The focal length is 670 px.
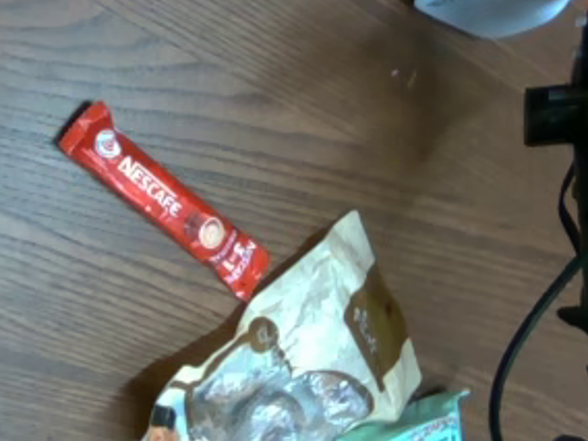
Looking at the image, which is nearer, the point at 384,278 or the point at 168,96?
the point at 168,96

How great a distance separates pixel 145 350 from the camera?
395 millimetres

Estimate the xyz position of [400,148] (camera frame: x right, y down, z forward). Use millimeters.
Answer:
(72, -51, 497)

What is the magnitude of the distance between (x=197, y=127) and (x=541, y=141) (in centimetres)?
19.3

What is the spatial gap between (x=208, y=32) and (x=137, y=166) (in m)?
0.094

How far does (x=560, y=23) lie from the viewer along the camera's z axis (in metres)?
0.581

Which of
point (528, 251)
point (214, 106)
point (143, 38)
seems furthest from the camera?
point (528, 251)

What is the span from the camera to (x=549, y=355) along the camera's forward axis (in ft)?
2.054

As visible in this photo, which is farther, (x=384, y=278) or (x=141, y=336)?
(x=384, y=278)

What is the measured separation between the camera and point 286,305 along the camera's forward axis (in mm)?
433

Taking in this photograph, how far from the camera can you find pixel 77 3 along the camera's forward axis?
0.348m

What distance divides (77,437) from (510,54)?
1.382ft

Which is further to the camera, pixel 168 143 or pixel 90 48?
pixel 168 143

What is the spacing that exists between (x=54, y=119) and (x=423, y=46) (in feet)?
0.892

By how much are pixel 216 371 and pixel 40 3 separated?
23.3 centimetres

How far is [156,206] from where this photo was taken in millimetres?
376

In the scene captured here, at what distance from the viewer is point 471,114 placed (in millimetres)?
534

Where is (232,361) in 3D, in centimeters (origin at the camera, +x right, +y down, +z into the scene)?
(-3.8, 8.6, 41.2)

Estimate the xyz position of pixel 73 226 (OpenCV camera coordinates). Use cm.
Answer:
(-12.2, 0.3, 35.9)

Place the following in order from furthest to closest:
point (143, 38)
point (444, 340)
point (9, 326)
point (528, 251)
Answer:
1. point (528, 251)
2. point (444, 340)
3. point (143, 38)
4. point (9, 326)

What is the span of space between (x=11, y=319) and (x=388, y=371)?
263mm

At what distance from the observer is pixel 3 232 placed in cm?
33.7

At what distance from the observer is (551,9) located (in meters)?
0.478
